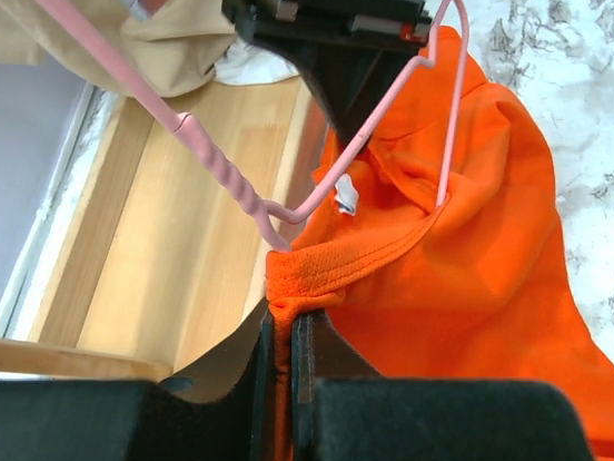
In this image, the depth of point x=570, y=8 is roughly 41.5 cm.
From where the picture was taken, point x=220, y=306 is about 41.3 cm away.
The estimated distance from point x=5, y=253 to point x=177, y=41 is 32.7 cm.
Between point x=238, y=154 and point x=205, y=376, the more distant from the lens is point x=238, y=154.
The 3D distance between point x=238, y=154 and point x=570, y=8 comes to 35.2 cm.
